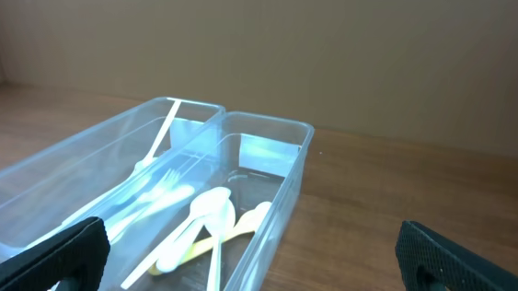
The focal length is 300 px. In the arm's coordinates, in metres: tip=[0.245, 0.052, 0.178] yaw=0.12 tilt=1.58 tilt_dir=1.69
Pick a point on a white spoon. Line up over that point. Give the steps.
White spoon: at (209, 202)
Spot straight below the gripper: below the picture
Gap right in the picture ≈ -0.050 m
Gap up in the picture ≈ 0.230 m
Picture right, in the arm's axes = (cos(yaw), sin(yaw)) = (cos(0.12), sin(0.12)) = (0.993, 0.120)
Picture up, in the arm's axes = (-sin(yaw), cos(yaw)) = (-0.120, 0.993)
Move = gap right * picture right + gap up * picture up = -0.050 * (0.993, 0.120) + 0.230 * (-0.120, 0.993) = (-0.077, 0.222) m
Target = tip + move = (0.245, 0.052) + (-0.077, 0.222) = (0.168, 0.274) m
Distance to move = sqrt((-0.077)^2 + 0.222^2) = 0.235 m
Lined up to begin with (within 0.02 m)? 0.235 >= 0.02, so no
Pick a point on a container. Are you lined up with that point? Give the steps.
Container: at (18, 204)
Spot straight below the gripper: below the picture
Gap right in the picture ≈ -0.261 m
Gap up in the picture ≈ 0.195 m
Picture right, in the arm's axes = (cos(yaw), sin(yaw)) = (cos(0.12), sin(0.12)) = (0.993, 0.120)
Picture up, in the arm's axes = (-sin(yaw), cos(yaw)) = (-0.120, 0.993)
Move = gap right * picture right + gap up * picture up = -0.261 * (0.993, 0.120) + 0.195 * (-0.120, 0.993) = (-0.283, 0.162) m
Target = tip + move = (0.245, 0.052) + (-0.283, 0.162) = (-0.038, 0.214) m
Distance to move = sqrt((-0.283)^2 + 0.162^2) = 0.326 m
Lined up (within 0.02 m)? 0.326 >= 0.02, so no
